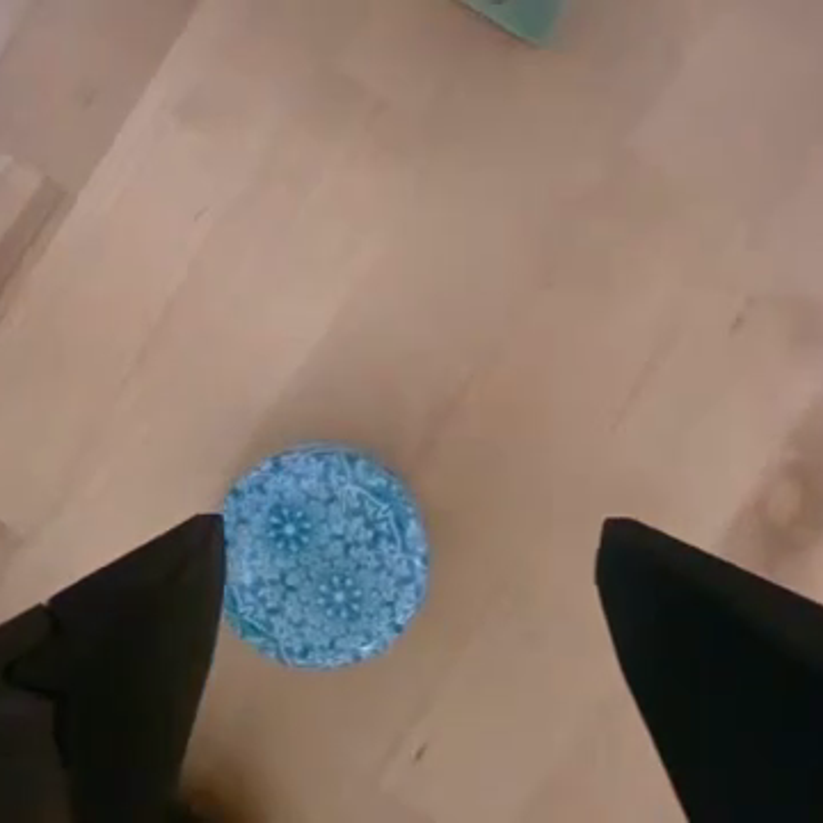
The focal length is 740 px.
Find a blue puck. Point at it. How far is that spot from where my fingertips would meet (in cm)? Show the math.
Where the fingertips would meet: at (409, 548), depth ≈ 11.0 cm
Blue puck: at (328, 556), depth ≈ 20.7 cm
Ahead = object depth - fingertip depth = 20.7 - 11.0 = 9.7 cm
Right of the fingertips ≈ -1.4 cm
Down from the fingertips ≈ 1.9 cm
Total distance = √(ahead² + right² + down²) = √(9.7² + (-1.4)² + 1.9²) = 10.0 cm
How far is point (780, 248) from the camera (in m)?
0.233
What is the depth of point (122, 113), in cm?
24.4
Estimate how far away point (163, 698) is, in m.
0.082
